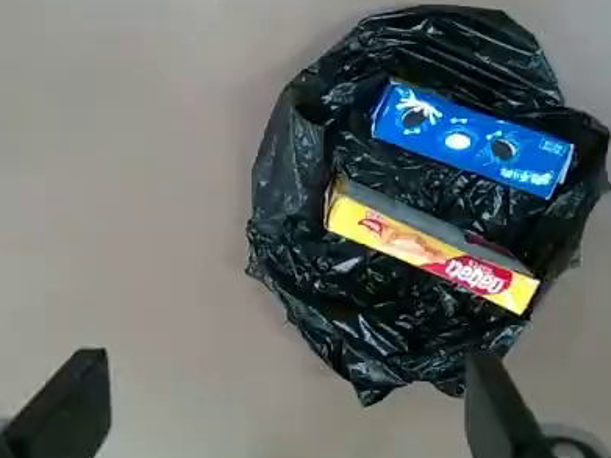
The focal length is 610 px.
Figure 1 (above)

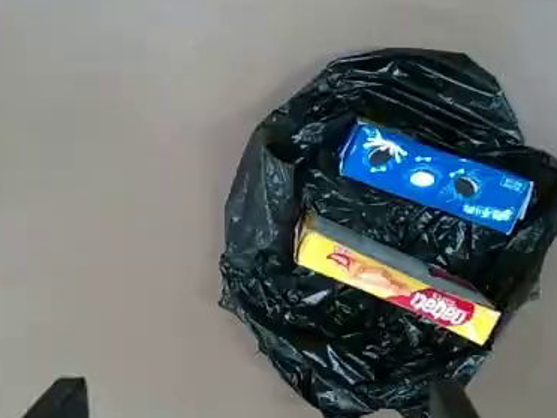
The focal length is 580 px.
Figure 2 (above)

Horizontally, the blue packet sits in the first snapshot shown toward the right.
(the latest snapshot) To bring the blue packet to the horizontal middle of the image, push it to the left.
